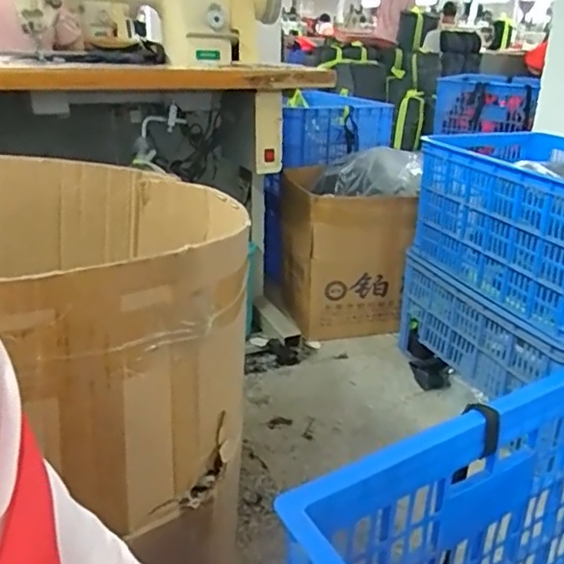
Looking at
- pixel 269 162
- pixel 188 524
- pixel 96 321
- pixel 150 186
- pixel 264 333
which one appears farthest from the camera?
pixel 264 333

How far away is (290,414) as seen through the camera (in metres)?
1.36

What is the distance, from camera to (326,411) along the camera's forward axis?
1.36 meters

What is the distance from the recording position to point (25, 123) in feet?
4.71

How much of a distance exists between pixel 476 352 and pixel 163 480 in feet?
2.97

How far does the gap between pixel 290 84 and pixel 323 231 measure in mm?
433

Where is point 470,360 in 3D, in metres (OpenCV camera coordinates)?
(0.434, 0.181, 1.320)

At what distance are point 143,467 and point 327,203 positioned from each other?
1.08 m

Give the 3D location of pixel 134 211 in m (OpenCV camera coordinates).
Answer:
(-0.243, -0.117, 0.970)

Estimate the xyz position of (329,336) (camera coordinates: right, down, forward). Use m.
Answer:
(0.140, 0.156, 1.684)

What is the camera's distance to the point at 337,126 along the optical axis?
1.81 m

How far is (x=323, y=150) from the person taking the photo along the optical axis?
191.3 centimetres

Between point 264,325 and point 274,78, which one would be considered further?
point 264,325

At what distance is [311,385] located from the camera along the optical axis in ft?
4.80

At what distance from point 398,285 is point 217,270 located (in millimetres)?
1065

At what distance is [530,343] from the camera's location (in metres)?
1.15

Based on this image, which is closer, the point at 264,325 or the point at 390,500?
the point at 390,500

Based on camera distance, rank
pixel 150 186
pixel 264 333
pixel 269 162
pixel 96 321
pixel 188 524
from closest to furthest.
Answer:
pixel 96 321 → pixel 188 524 → pixel 150 186 → pixel 269 162 → pixel 264 333

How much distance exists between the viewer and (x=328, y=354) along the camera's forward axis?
1602 mm

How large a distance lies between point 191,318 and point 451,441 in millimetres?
337

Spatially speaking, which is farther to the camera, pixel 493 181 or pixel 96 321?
pixel 493 181

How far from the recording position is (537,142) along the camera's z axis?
1486 mm

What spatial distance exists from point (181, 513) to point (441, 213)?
99.1cm
